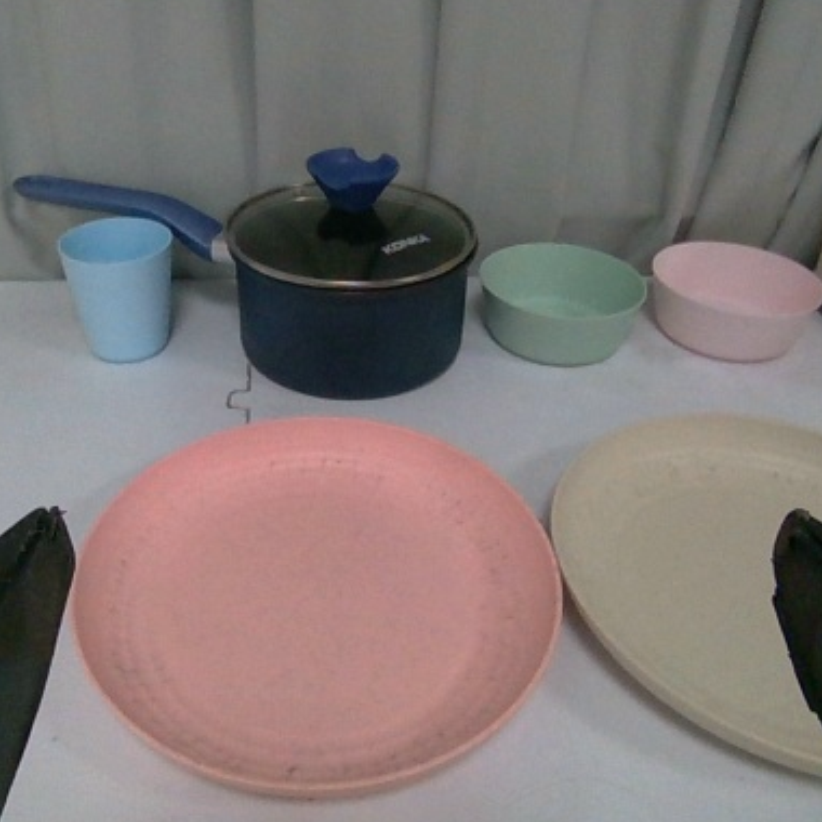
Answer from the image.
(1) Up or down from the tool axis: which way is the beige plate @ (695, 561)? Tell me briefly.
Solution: Shift down.
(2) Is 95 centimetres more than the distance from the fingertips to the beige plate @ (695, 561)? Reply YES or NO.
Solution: YES
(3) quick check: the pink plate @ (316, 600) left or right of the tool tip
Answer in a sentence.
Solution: Relative to the gripper, the pink plate @ (316, 600) is on the left.
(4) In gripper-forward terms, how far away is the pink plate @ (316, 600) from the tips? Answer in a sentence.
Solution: The forward offset of the pink plate @ (316, 600) from the gripper's fingertips along the tool axis is 8.8 inches.
